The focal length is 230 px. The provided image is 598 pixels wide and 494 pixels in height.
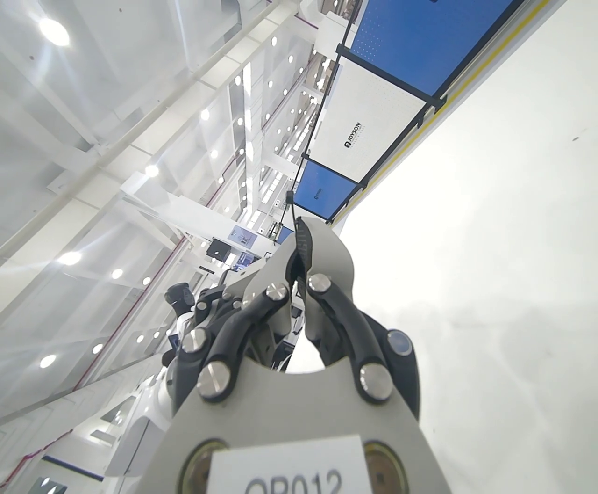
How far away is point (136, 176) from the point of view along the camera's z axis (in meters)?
3.726

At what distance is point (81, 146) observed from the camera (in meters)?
3.305

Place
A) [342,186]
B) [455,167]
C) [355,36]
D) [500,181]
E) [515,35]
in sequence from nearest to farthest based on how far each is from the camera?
[500,181] < [455,167] < [515,35] < [355,36] < [342,186]

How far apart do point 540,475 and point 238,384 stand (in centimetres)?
15.5

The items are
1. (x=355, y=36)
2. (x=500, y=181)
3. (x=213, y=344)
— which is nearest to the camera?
(x=213, y=344)

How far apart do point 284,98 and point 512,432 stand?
24.578 feet

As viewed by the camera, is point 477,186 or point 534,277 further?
point 477,186

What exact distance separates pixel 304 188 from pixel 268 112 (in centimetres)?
382.5

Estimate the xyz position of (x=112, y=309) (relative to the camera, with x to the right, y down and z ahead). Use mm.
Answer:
(-4374, 1706, 4731)

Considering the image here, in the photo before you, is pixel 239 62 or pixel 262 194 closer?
pixel 239 62

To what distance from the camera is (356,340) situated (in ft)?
0.227

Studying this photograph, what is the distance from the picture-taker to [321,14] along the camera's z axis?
5402mm

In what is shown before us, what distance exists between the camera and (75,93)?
2.999m

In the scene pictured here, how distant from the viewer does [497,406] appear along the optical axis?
5.02 inches

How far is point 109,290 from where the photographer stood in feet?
14.777

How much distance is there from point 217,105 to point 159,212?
2807 mm

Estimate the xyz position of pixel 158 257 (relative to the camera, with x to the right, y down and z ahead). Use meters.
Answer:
(-3.845, 0.579, 5.527)

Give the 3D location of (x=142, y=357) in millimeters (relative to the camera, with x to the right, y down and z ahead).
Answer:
(-4493, 3417, 5754)

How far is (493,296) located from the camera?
161 mm

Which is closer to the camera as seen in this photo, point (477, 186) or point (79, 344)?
point (477, 186)

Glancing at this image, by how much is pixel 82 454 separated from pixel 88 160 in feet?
17.890

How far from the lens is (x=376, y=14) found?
1.634 meters

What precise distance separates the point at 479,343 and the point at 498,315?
0.025m
